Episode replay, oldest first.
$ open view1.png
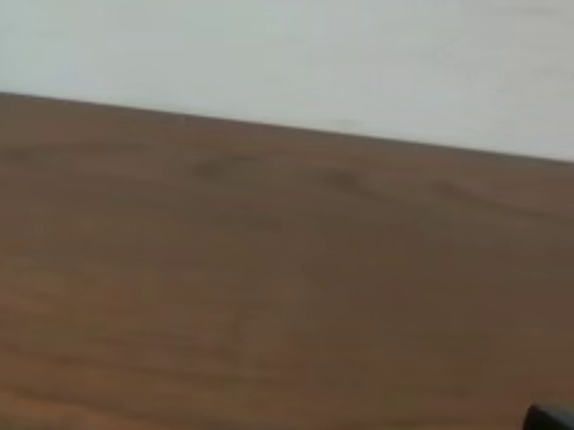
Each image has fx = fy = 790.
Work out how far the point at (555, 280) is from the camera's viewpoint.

48.4 centimeters

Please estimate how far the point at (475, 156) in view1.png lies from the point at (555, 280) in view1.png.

15.2 centimeters

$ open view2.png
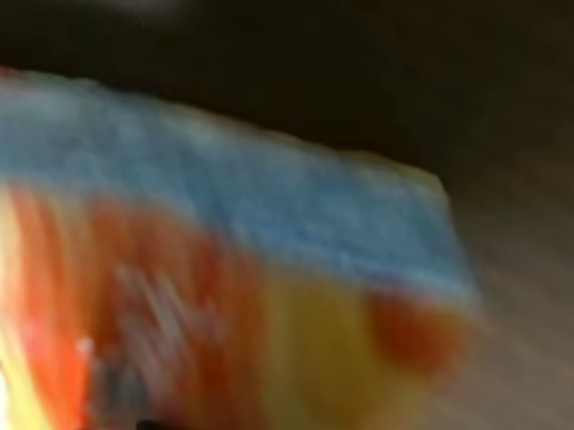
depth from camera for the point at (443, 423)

12.5 centimeters

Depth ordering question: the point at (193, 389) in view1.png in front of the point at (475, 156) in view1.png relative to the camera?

yes

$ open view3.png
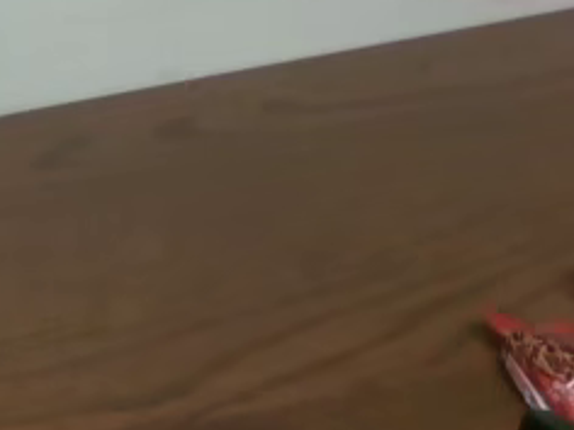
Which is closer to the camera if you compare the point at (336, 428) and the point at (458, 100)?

the point at (336, 428)

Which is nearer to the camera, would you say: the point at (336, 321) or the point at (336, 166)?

the point at (336, 321)

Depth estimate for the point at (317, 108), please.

56.1 centimeters

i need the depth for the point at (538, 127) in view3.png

52.6 centimeters

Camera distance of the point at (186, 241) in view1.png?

44.8 centimeters

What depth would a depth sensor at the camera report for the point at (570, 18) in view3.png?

67.6 centimeters

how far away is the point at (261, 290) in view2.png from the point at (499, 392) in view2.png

5.1 centimeters

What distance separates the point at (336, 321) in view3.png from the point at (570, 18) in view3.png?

41.1 centimeters

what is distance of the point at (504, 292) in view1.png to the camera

46.4 centimeters

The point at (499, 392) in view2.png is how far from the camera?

12.3 centimeters

